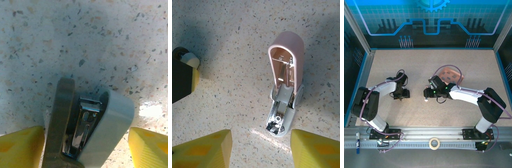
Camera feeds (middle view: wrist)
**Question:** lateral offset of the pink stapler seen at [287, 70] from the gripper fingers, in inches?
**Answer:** right by 0.9 in

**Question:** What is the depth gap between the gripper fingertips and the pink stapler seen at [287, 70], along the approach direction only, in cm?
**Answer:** 4.5 cm

